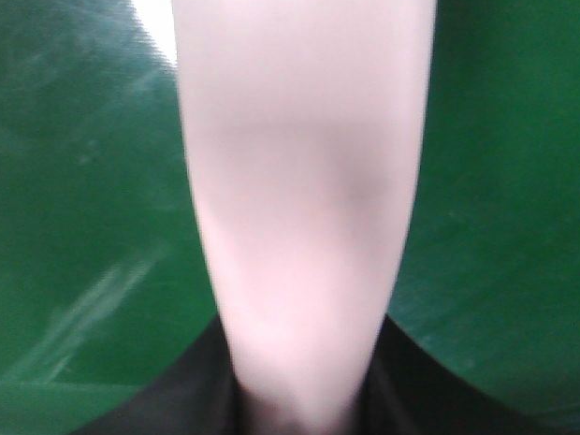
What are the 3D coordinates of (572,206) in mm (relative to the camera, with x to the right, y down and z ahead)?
(103, -4, 169)

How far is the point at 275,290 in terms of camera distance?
81 mm

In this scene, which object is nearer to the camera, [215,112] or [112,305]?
[215,112]

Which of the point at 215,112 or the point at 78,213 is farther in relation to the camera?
the point at 78,213

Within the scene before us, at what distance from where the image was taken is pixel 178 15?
74mm

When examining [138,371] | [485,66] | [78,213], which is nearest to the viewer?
[485,66]

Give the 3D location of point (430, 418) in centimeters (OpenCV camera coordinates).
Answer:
(1.9, 2.7, 6.3)

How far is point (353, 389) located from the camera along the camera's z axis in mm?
94

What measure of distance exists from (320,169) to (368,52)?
20 mm

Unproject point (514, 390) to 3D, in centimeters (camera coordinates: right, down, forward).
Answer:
(9.5, 7.3, 19.9)

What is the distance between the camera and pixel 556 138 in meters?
0.161

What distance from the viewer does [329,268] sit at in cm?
8.1

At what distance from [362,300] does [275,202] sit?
30mm

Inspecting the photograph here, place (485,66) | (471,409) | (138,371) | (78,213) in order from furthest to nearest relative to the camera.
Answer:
(138,371) → (78,213) → (485,66) → (471,409)

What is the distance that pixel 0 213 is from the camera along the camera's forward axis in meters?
0.179

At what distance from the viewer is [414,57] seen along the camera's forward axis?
7.8 cm

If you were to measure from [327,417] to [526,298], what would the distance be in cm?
12.9

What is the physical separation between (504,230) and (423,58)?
111 millimetres

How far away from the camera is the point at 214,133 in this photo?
3.00 inches

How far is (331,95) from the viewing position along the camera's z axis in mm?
72

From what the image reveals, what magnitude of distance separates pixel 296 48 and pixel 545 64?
122 millimetres

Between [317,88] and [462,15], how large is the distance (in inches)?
4.01

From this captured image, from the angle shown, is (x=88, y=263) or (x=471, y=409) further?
(x=88, y=263)
